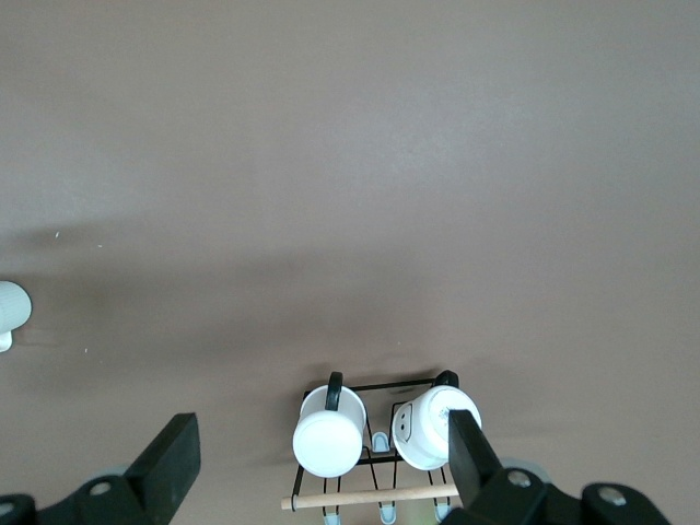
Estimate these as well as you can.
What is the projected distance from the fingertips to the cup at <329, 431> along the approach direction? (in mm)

Close to 349 mm.

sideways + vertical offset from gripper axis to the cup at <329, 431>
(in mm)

The gripper should go 15 mm left and 193 mm down.

